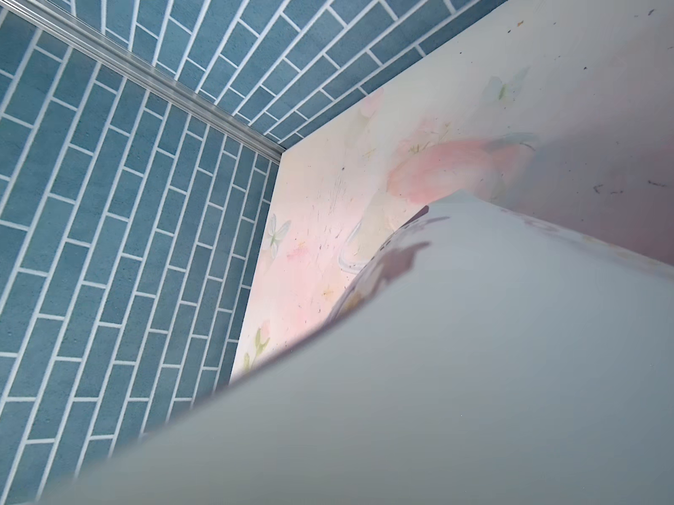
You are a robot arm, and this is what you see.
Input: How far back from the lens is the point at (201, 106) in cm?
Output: 65.5
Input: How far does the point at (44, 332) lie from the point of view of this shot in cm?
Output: 47.7
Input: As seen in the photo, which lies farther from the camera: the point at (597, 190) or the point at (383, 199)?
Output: point at (383, 199)
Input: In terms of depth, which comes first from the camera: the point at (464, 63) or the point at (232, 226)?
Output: point at (464, 63)
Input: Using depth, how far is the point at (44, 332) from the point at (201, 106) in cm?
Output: 50.7
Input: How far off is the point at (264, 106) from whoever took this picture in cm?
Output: 63.9
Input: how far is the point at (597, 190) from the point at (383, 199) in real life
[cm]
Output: 22.7
